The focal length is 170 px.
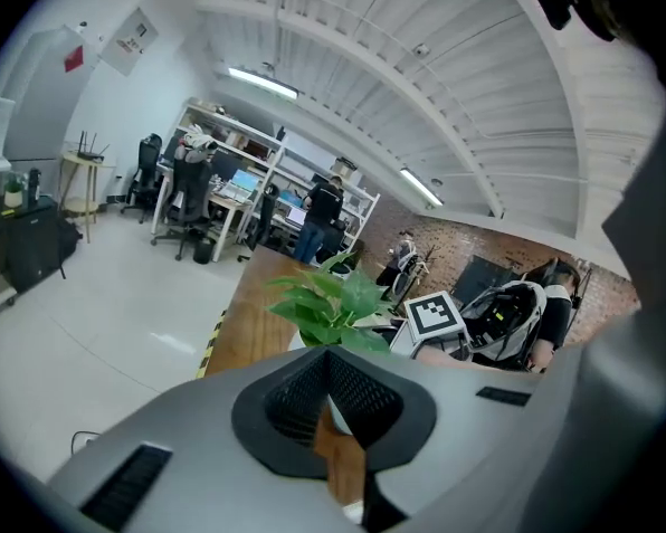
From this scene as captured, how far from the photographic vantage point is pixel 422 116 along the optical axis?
1.386 meters

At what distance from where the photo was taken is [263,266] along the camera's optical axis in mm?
681

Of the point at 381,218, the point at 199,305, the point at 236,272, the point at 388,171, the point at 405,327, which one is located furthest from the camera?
the point at 381,218

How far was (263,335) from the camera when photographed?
360 millimetres

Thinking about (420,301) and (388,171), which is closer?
(420,301)

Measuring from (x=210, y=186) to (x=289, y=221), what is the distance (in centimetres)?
132.8

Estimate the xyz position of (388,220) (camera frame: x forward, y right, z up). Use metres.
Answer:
(5.411, 1.868, 1.533)

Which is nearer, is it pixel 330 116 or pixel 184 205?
pixel 184 205

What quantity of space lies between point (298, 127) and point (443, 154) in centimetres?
267.2

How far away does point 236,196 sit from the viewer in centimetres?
182.0

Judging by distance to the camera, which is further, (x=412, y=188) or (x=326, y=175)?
(x=412, y=188)

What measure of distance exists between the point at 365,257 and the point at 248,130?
15.663 feet

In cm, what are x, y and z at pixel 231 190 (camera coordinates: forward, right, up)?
(182.4, -128.4, 95.9)

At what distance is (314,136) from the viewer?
2.798 m

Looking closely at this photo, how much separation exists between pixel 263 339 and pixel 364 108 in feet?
10.481

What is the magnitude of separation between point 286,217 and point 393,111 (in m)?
2.309

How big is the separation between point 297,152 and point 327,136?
931 millimetres

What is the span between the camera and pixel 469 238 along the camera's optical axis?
285.7 cm

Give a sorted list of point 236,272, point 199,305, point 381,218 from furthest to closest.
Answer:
1. point 381,218
2. point 236,272
3. point 199,305

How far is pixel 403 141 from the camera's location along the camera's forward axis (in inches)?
94.23

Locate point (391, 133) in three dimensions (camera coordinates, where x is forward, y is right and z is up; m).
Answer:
(2.342, 1.029, 2.274)

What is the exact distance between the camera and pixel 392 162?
3109mm

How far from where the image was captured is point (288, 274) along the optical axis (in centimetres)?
74.8
